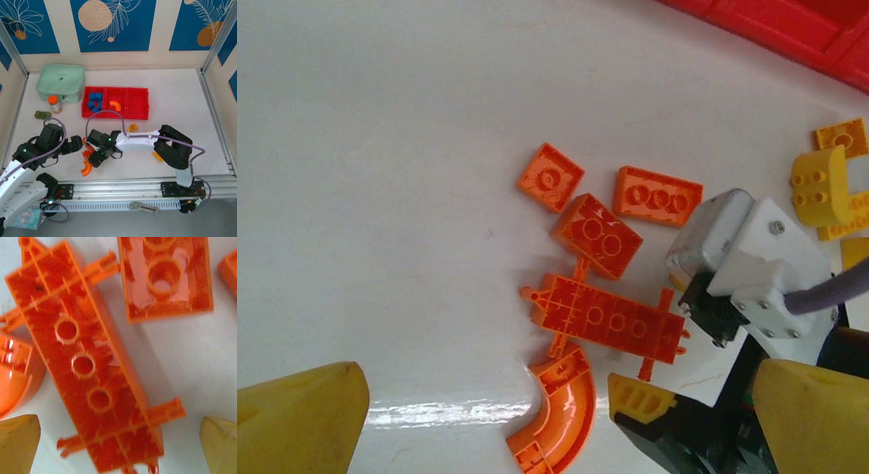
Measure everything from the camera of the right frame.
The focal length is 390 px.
### Give the along-axis distance from the fingertip plane to the curved orange brick at (x=561, y=420). Answer in mm.
It's 92 millimeters.

### What's the fingertip-to-target distance if the target is the long toothed brick at (x=607, y=318), in mm?
It's 143 millimeters.

### Still short of the square plate at (x=550, y=178) after the jaws advance 70 millimeters straight ahead? (Y/N)
Y.

### To get the tool pointing straight at the curved orange brick at (x=561, y=420), which way do I go and by how much, in mm?
Shift it 2 millimeters to the right and 127 millimeters down.

### What would it take, sideways and vertically, for the arm to point at the square plate at (x=550, y=178), in mm?
Shift it 5 millimeters to the left and 1 millimeter up.

